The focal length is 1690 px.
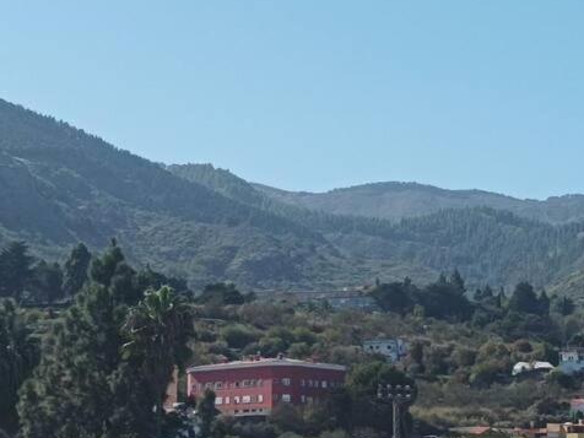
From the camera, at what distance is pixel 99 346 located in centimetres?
6841

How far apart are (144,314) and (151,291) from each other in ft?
7.88

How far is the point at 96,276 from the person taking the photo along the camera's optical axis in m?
72.4

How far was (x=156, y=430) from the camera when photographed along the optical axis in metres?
68.3

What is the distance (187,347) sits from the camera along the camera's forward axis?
71.2 meters

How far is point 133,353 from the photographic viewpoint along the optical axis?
6807cm

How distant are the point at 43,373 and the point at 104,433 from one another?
4112 millimetres

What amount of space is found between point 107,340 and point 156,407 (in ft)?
11.2

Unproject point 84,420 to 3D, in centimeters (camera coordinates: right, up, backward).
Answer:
(-821, -795, -6657)

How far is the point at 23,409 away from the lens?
6708cm

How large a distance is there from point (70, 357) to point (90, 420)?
2.86 meters

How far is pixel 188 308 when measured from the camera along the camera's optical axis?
233ft

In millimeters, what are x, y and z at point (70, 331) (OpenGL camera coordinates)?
(-9085, -4644, -69120)

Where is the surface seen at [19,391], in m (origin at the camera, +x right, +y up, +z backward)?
(-11.37, -7.22, -70.10)

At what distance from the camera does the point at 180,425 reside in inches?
2782

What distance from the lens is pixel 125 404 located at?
2659 inches

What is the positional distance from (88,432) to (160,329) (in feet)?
17.4
